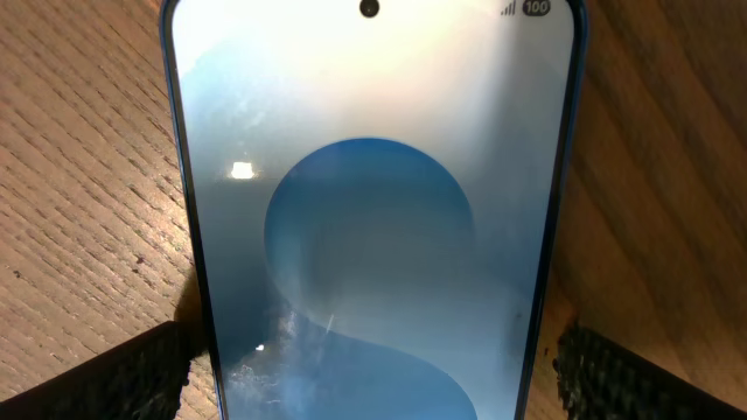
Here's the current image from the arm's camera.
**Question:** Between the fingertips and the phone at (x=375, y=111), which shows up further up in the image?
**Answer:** the phone at (x=375, y=111)

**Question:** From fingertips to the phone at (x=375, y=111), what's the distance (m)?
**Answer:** 0.058 m

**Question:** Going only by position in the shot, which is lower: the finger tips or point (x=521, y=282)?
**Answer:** the finger tips

